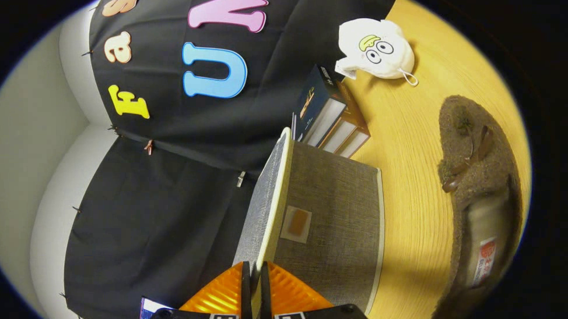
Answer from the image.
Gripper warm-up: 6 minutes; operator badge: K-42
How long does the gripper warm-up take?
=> The gripper warm-up takes 6 minutes.
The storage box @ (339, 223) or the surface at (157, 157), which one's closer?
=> The storage box @ (339, 223)
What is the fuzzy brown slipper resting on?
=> On the wooden tabletop.
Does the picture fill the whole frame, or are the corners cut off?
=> The corners are dark, as the wide, round lens view doesn't fill the frame.
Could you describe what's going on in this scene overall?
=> A wooden table seen sideways holds a grey fabric box, some books, a fuzzy brown slipper and a white item with a cartoon face. Behind them hangs black cloth decorated with colourful letters. The orange fingers of a gripper reach in from the edge of the view.
